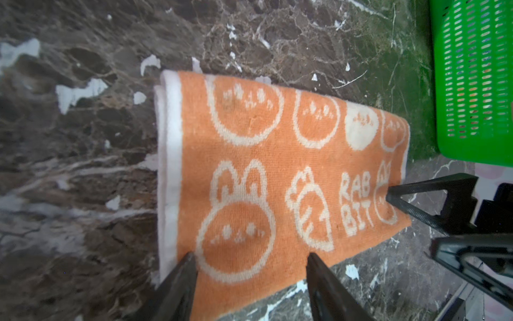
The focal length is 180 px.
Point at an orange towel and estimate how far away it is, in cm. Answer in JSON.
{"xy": [280, 164], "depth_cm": 12.1}
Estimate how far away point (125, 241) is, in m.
0.092
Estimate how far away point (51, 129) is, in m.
0.079
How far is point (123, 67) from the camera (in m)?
0.091
